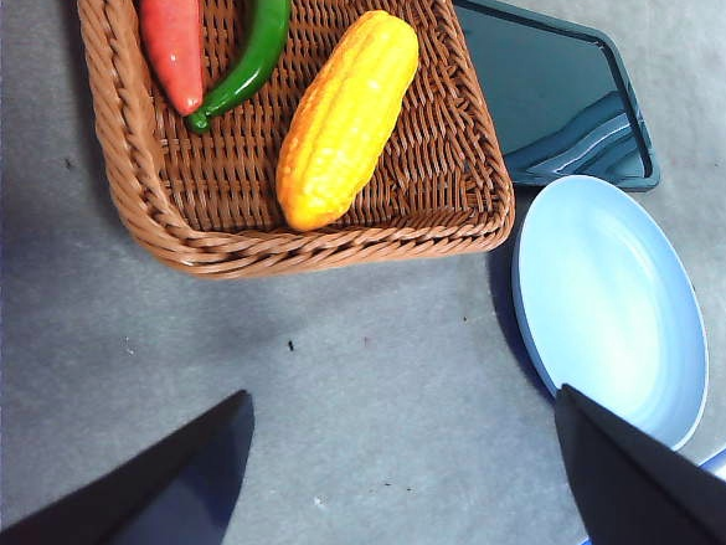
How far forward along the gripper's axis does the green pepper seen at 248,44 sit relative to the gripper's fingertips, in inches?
Approx. 7.7in.

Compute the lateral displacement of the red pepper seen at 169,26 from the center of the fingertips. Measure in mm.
106mm left.

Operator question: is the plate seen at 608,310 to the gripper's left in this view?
no

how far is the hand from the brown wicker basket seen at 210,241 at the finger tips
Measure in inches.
Roughly 4.4in.

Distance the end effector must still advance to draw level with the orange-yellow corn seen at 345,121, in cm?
About 17.2cm along the axis.

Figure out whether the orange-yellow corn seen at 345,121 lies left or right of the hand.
Left, I think.

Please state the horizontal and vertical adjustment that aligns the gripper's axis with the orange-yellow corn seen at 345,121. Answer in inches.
Shift 1.2in left and 1.7in up.

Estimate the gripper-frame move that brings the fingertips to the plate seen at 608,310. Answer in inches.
It's 6.0in right, 4.3in down and 11.2in forward.

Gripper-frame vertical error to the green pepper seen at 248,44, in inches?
You'd move 3.0in up.

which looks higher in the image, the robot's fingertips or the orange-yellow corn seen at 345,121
In the image, the orange-yellow corn seen at 345,121 appears higher than the robot's fingertips.

